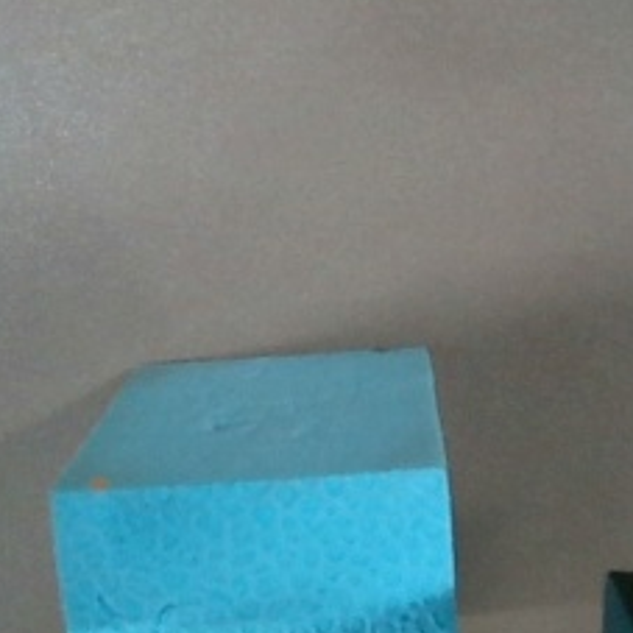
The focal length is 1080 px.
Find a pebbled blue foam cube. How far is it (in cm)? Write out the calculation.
Position in the image: (249, 508)
Edge pixels: (65, 613), (452, 586)
Size in pixels = √((452 - 65)² + (613 - 586)²) = 388 px
Actual size ≈ 5.8 cm
Distance = focal length · actual size / size in pixels = 1080 · 5.8 / 388 = 16.1 cm
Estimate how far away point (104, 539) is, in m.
0.159
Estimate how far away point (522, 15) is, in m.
0.205
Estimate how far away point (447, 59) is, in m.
0.206
